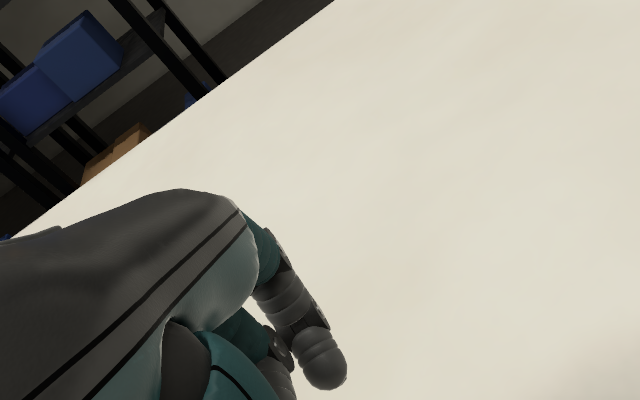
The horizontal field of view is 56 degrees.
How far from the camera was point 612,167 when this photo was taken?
0.303 m

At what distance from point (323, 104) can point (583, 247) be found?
11.61 inches

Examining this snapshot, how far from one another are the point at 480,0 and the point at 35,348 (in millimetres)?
495

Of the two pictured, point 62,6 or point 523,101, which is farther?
point 62,6

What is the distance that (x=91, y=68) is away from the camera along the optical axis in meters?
2.112

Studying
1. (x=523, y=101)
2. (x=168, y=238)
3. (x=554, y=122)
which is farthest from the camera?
(x=523, y=101)

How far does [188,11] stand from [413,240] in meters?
3.606

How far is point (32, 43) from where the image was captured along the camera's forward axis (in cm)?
357.5

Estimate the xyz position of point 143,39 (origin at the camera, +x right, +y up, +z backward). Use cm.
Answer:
(-60.5, 55.0, -205.8)

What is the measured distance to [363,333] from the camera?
1.057 feet

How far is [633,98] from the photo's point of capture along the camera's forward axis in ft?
1.072

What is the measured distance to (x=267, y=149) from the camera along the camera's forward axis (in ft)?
1.742

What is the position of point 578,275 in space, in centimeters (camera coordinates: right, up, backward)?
(11.7, -3.4, -27.3)

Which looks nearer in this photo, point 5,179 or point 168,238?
point 168,238

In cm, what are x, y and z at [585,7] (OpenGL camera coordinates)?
(18.0, 13.1, -40.7)

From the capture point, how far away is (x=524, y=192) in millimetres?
325

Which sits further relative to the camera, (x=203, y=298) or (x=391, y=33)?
(x=391, y=33)

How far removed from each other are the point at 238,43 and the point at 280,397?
11.155 ft

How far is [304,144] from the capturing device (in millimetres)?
499

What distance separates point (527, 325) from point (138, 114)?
353.3cm

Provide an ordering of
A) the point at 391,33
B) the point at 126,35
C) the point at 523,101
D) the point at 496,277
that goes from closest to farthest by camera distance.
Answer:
the point at 496,277 → the point at 523,101 → the point at 391,33 → the point at 126,35

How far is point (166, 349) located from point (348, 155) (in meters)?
0.371

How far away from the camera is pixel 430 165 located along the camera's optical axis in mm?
387
